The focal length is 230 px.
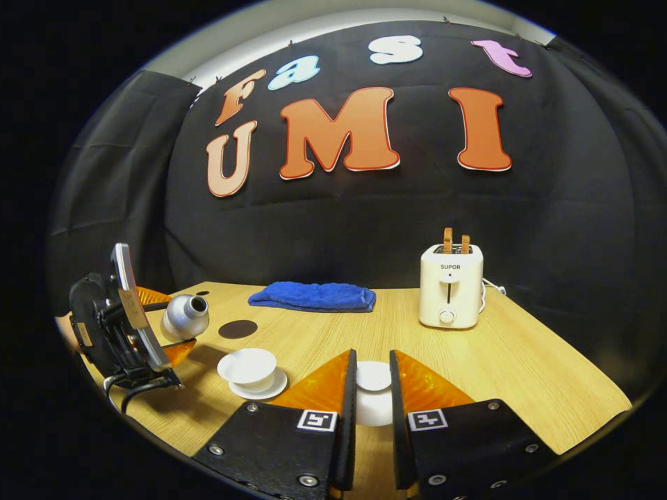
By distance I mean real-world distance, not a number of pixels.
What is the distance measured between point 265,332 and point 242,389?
0.736 ft

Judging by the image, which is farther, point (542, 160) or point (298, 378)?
point (542, 160)

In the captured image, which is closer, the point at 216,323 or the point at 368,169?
the point at 216,323

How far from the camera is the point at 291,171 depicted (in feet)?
2.12

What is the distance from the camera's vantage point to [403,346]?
1.087ft

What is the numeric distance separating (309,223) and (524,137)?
2.225 ft

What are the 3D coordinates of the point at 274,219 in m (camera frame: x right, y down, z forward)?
(-0.196, -0.115, 0.711)

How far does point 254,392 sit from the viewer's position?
8.10 inches

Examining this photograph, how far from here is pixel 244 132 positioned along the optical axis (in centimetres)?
69.7

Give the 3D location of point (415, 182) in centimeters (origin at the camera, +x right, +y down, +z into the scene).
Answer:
(20.1, -19.6, 51.1)

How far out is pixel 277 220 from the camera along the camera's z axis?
70.8 cm

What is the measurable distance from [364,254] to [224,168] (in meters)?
0.68

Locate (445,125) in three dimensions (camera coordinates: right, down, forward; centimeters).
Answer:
(26.5, -36.6, 42.4)

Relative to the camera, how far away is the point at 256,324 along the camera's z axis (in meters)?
0.47

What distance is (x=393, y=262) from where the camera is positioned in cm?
59.9

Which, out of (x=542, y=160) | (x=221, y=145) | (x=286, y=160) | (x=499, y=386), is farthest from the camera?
(x=221, y=145)

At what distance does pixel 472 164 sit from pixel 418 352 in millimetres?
491

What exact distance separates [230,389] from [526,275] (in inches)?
28.35

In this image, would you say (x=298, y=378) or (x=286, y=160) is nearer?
(x=298, y=378)

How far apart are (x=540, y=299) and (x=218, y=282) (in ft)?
3.91

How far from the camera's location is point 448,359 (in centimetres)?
26.1

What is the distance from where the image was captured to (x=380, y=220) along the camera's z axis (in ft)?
1.90

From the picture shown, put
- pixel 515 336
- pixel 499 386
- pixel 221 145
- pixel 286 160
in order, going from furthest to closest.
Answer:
1. pixel 221 145
2. pixel 286 160
3. pixel 515 336
4. pixel 499 386
